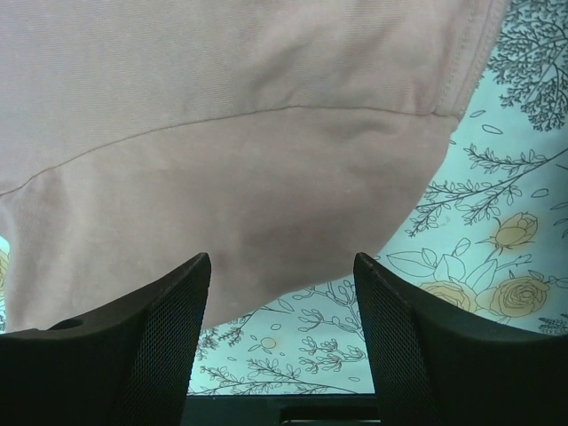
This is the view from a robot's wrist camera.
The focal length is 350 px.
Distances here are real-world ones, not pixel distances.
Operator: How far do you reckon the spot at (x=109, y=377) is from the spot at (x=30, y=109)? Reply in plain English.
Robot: Taking depth into account, the spot at (x=109, y=377) and the spot at (x=30, y=109) are 5.9 inches apart.
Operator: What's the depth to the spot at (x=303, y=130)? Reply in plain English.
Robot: Looking through the camera, the spot at (x=303, y=130) is about 6.0 inches away.
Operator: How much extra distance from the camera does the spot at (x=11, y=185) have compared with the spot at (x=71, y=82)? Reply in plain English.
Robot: Taking the spot at (x=71, y=82) as the reference, the spot at (x=11, y=185) is farther away by 1.0 inches.
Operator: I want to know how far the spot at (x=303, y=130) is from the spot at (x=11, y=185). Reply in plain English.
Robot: The distance separating the spot at (x=303, y=130) and the spot at (x=11, y=185) is roughly 6.0 inches.
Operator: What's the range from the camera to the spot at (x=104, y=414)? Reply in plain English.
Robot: The spot at (x=104, y=414) has a depth from the camera of 2.7 inches.
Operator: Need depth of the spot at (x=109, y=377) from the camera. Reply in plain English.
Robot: The picture puts the spot at (x=109, y=377) at a depth of 2.6 inches.
